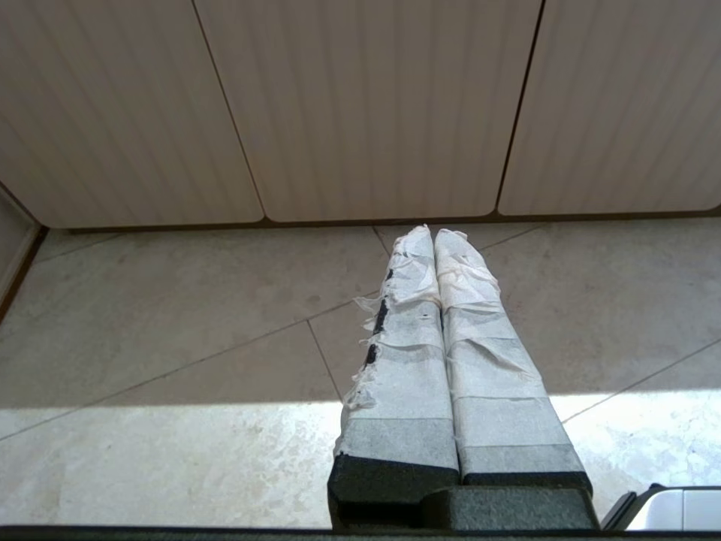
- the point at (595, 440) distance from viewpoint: 0.708 m.
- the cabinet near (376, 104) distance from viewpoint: 0.717 m.
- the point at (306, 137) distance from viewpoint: 0.770 m.
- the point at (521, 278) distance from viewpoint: 0.888 m.
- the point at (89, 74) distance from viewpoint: 0.686 m.
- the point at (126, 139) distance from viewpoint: 0.780 m.
